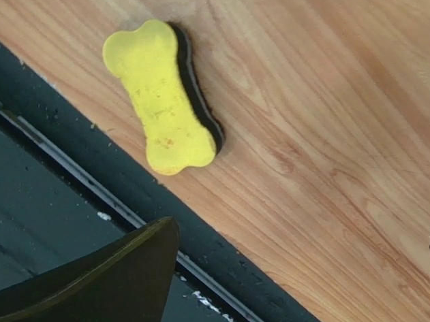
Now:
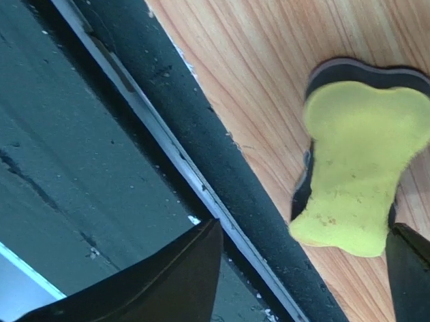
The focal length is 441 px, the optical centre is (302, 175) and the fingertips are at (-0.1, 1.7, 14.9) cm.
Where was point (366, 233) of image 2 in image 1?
[195, 139]
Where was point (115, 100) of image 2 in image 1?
[22, 138]
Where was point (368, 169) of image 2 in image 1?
[161, 85]
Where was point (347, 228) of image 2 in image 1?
[182, 142]
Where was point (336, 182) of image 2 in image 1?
[151, 105]
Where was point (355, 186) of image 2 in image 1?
[163, 103]
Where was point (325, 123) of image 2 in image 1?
[119, 65]
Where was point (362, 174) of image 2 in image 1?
[161, 91]
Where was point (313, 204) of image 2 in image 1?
[144, 129]
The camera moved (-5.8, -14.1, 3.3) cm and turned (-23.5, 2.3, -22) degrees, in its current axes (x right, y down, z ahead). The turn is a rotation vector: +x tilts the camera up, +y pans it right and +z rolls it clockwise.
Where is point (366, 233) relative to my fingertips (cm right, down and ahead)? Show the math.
In image 1: (195, 139)
Lens distortion: small
Corrected for the turn = (195, 139) rotated by (23.5, -2.3, 22) degrees = (222, -108)
Shift in y = -108 − 233 = -341 px
Pixels from centre = -108 − 175 = -283 px
Depth = (focal length × move down − pixels from centre × move ahead) / shift = (441 × (-14.1) − (-283) × 3.3) / (-341) = (-6218.1 − (-933.9)) / (-341) = -5284.2 / (-341) = 15.5 cm
Right of the camera = (x − centre x) × depth / focal length = (366 − 302) × 15.5 / 441 = 2.2 cm
Down from the camera = (y − centre y) × depth / focal length = (233 − 175) × 15.5 / 441 = 2.0 cm
From the fingertips = (right, down, depth) − fingertips = (2.2, 2.0, 15.5) − (-0.1, 1.7, 14.9) = (2.3, 0.3, 0.6) cm
Between the fingers? maybe
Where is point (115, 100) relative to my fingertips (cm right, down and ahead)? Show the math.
In image 1: (22, 138)
Lens distortion: small
Corrected for the turn = (22, 138) rotated by (23.5, -2.3, 22) degrees = (20, -201)
Shift in y = -201 − 100 = -301 px
Pixels from centre = -201 − 175 = -376 px
Depth = (focal length × move down − pixels from centre × move ahead) / shift = (441 × (-14.1) − (-376) × 3.3) / (-301) = (-6218.1 − (-1240.8)) / (-301) = -4977.3 / (-301) = 16.5 cm
Right of the camera = (x − centre x) × depth / focal length = (115 − 302) × 16.5 / 441 = -7.0 cm
Down from the camera = (y − centre y) × depth / focal length = (100 − 175) × 16.5 / 441 = -2.8 cm
From the fingertips = (right, down, depth) − fingertips = (-7.0, -2.8, 16.5) − (-0.1, 1.7, 14.9) = (-6.9, -4.5, 1.6) cm
Between the fingers? no
